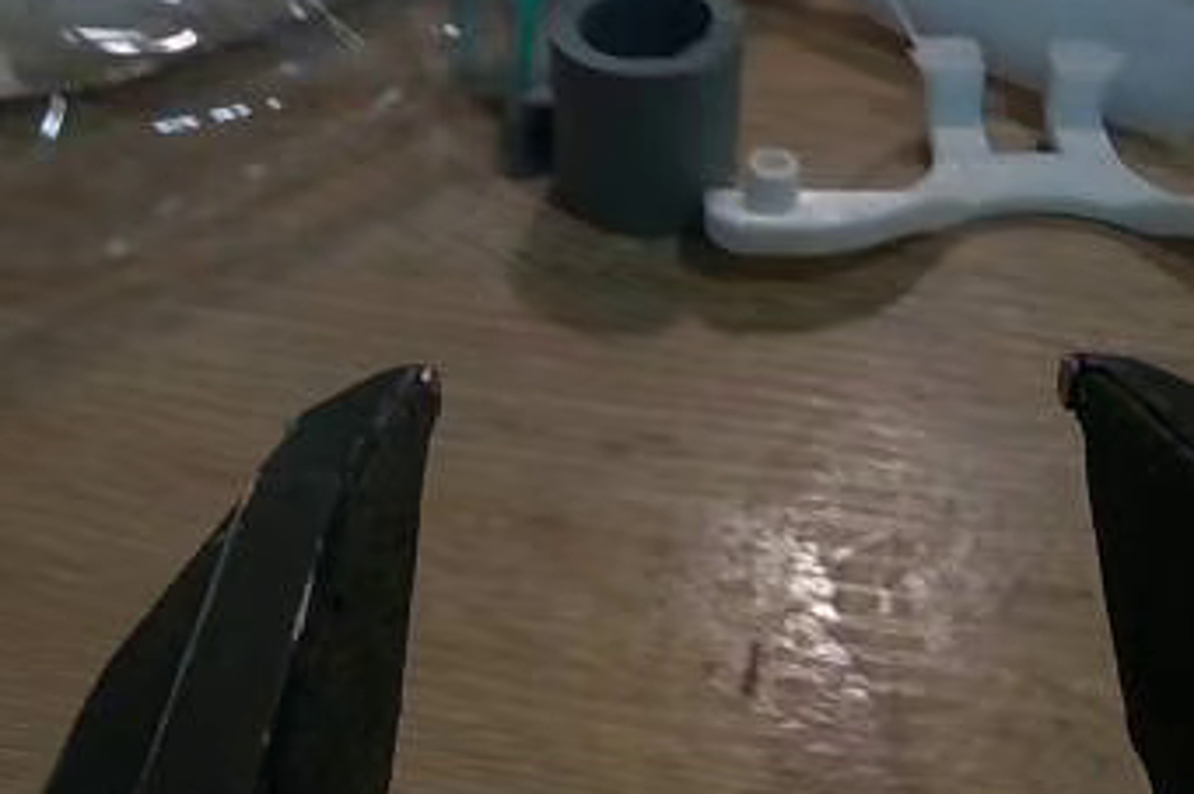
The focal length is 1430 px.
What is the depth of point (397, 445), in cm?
10.0
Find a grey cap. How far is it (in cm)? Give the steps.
Location: (646, 99)
Endpoints: (554, 104), (740, 104)
Apparent span = 740 - 554 = 186 px
Physical span ≈ 2.7 cm
Depth = focal length · physical span / apparent span = 1430 · 2.7 / 186 = 20.8 cm
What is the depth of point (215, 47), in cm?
24.3
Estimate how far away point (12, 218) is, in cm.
21.3
